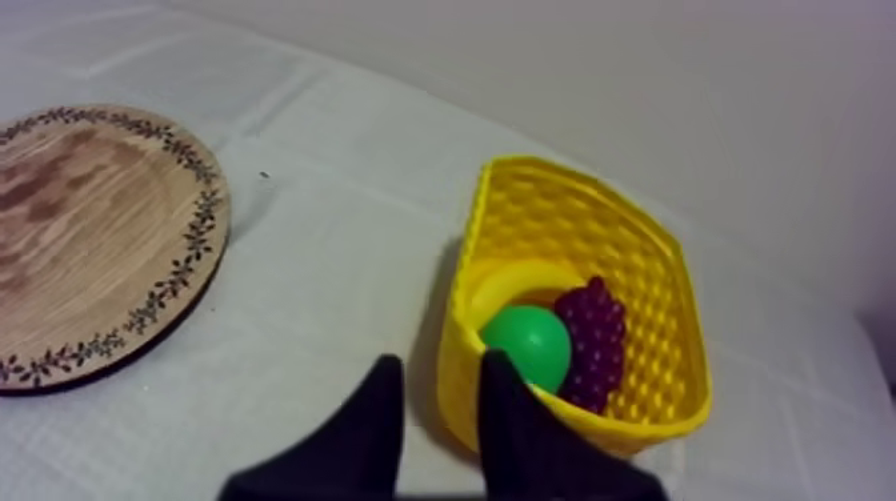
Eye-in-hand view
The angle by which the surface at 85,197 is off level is 2 deg.
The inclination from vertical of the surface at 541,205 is 10 deg.
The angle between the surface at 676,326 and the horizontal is 81 deg.
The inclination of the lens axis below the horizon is 42 deg.
